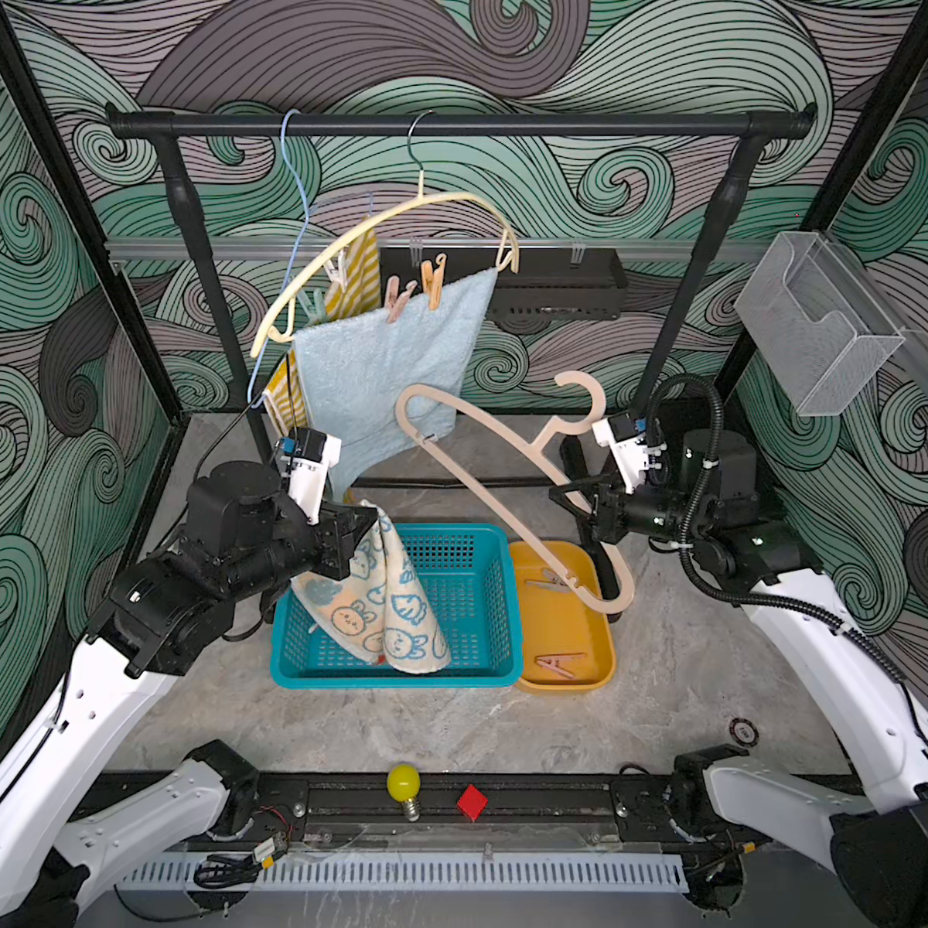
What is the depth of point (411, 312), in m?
0.684
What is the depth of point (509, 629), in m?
0.815
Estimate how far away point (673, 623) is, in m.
0.923
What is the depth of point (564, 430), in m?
0.700
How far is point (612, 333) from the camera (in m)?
1.134
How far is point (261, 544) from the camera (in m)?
0.479
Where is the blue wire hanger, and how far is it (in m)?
(281, 295), 0.553 m
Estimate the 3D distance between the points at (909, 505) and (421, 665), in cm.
71.0
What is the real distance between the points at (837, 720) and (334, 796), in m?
0.600
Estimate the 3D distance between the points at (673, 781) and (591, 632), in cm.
24.9
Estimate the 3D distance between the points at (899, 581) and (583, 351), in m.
0.641
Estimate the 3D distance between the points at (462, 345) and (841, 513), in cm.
67.8
